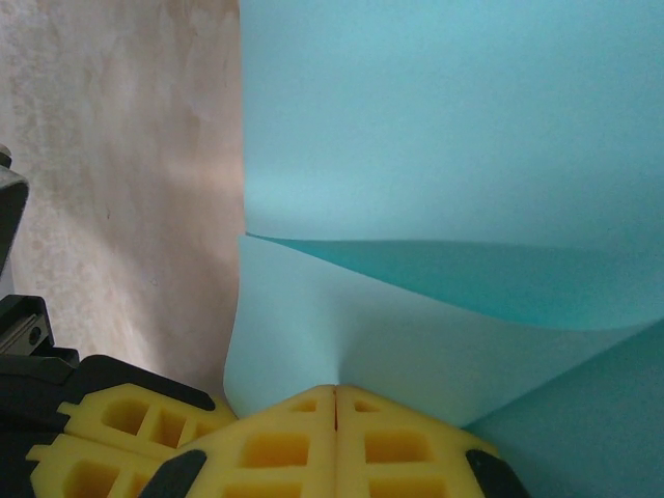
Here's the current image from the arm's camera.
Give me the range from the camera to pixel (119, 79).
16.8 centimetres
For this image, determine the depth of pixel (285, 240).
10.2 centimetres
Find the distance between pixel (285, 240) and pixel (470, 362).
5.3 centimetres
Determine whether pixel (549, 372) is located at a distance greater than 2.7 centimetres from the camera. (Y/N)
Y
How far away from the viewer does pixel (396, 291) sit?
7.9 centimetres
what is distance of pixel (470, 362) to the camera
7.0 centimetres
how far away is pixel (625, 78) from the camera in this shot
5.1 centimetres
What's the length of the vector from pixel (549, 372) to pixel (464, 265)?
2.1 centimetres
